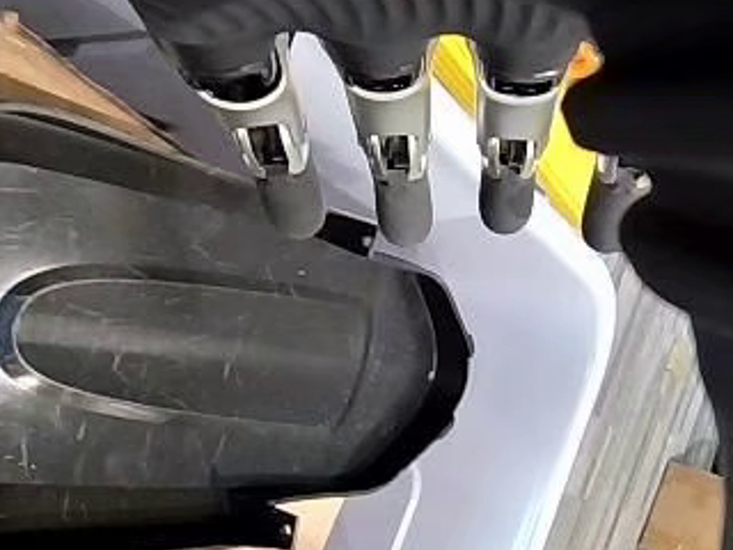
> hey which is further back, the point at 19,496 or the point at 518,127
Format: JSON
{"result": "point at 19,496"}
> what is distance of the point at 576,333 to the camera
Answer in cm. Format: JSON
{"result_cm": 41.2}
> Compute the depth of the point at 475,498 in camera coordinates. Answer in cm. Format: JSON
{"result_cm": 42.1}
